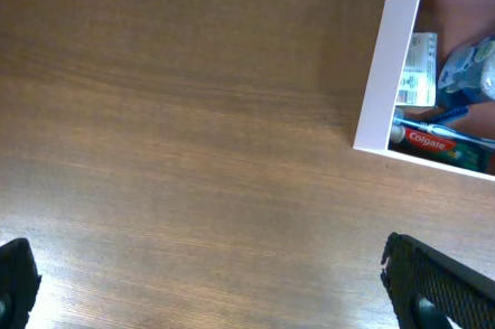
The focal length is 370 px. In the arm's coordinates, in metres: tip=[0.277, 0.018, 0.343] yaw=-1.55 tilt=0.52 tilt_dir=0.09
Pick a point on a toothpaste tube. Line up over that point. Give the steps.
Toothpaste tube: pixel (429, 146)
Going straight down, the gripper lands at: (226, 173)
Error right in the image ≈ 0.243 m
Error up in the image ≈ 0.035 m
Image right, in the arm's axes = (cos(yaw), sin(yaw)) = (cos(-1.55), sin(-1.55)) = (0.021, -1.000)
Image up, in the arm's axes = (-sin(yaw), cos(yaw)) = (1.000, 0.021)
Move = error right × image right + error up × image up = 0.243 × (0.021, -1.000) + 0.035 × (1.000, 0.021) = (0.040, -0.242) m
Target = tip + move = (0.277, 0.018) + (0.040, -0.242) = (0.317, -0.224) m
Distance to move = √(0.040² + (-0.242)²) = 0.245 m
Lined up before moving (within 0.02 m)? 0.245 ≥ 0.02, so no
